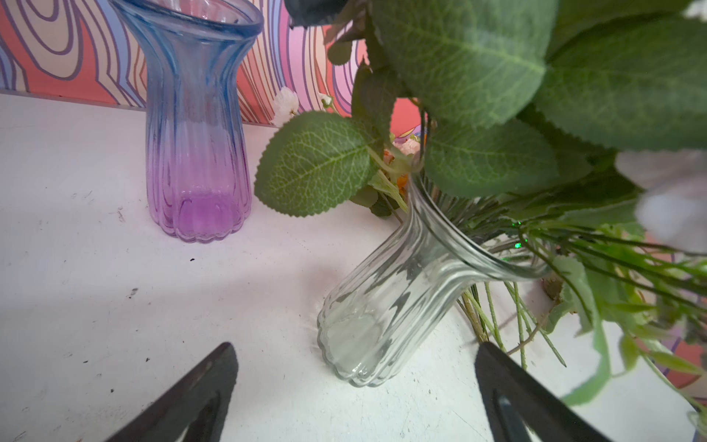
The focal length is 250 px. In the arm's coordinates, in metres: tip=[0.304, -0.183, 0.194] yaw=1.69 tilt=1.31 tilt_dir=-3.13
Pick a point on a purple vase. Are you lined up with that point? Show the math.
Purple vase: pixel (195, 37)
Going straight down, the gripper lands at: (273, 440)
Offset right in the image: about -0.119 m
Offset up in the image: about 0.154 m
Image right, in the arm's axes = (cos(yaw), sin(yaw)) = (cos(1.69), sin(1.69)) = (-0.119, 0.993)
Image up, in the arm's axes = (-sin(yaw), cos(yaw)) = (-0.993, -0.119)
Move = offset right * image right + offset up * image up = -0.119 * (-0.119, 0.993) + 0.154 * (-0.993, -0.119) = (-0.139, -0.136) m
New position = tip + move = (0.304, -0.183) + (-0.139, -0.136) = (0.165, -0.319) m
Distance to move = sqrt((-0.139)^2 + (-0.136)^2) = 0.194 m
Lined up (within 0.02 m)? 0.194 >= 0.02, so no
